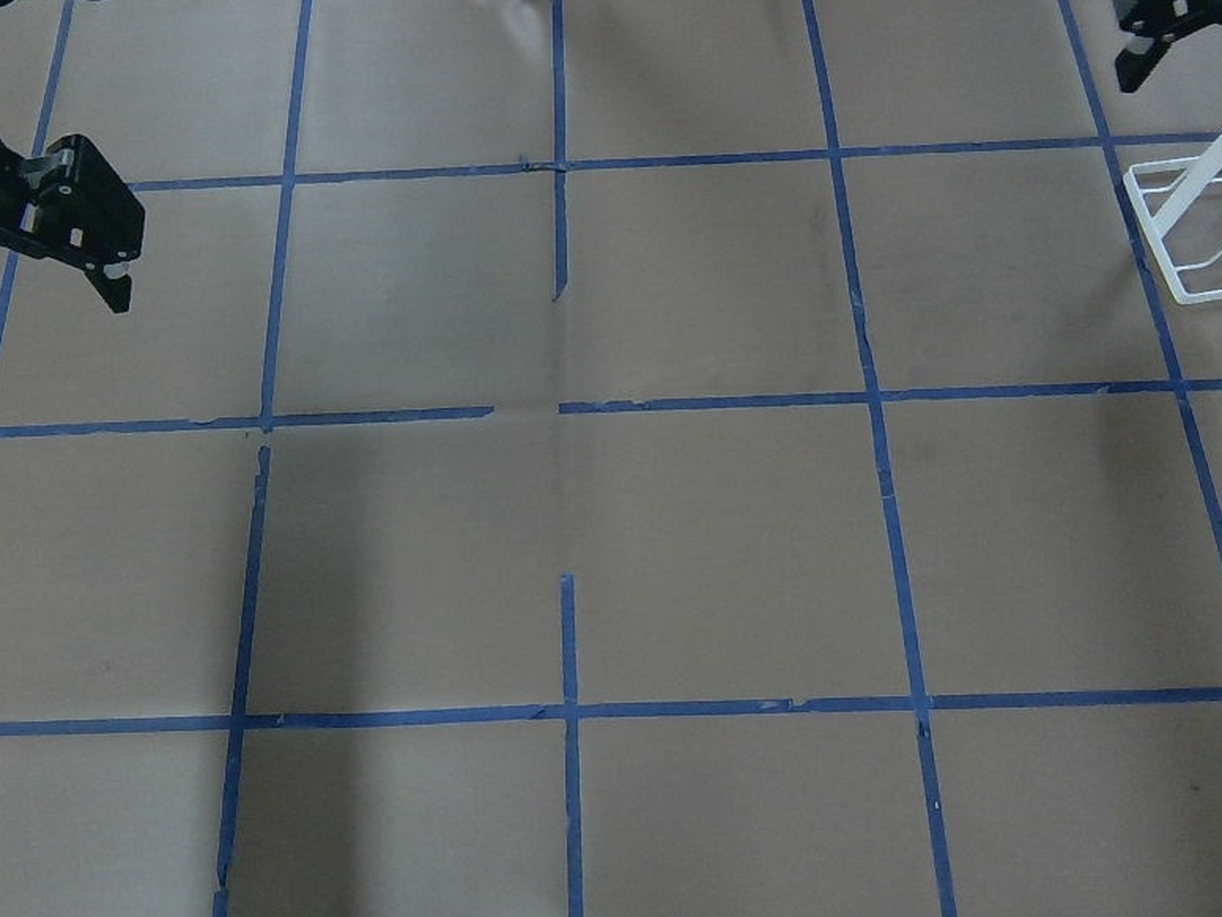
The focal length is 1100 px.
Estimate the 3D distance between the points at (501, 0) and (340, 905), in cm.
80.5
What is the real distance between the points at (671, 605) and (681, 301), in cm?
25.9
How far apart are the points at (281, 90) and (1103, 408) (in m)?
0.769
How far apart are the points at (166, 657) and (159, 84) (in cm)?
55.2
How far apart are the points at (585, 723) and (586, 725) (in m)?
0.002
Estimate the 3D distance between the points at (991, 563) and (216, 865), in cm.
59.3
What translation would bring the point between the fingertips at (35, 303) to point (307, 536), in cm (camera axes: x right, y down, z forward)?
7.9, 14.8, 28.9
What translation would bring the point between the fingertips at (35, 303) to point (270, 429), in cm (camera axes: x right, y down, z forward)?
3.9, 6.6, 33.1
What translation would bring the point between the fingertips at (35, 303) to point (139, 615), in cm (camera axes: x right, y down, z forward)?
-4.4, 20.6, 26.7
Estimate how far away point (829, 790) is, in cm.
75.5
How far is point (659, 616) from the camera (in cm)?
80.8
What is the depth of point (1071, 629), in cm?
79.0
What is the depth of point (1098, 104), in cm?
98.1
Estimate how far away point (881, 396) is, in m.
0.875
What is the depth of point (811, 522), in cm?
83.3
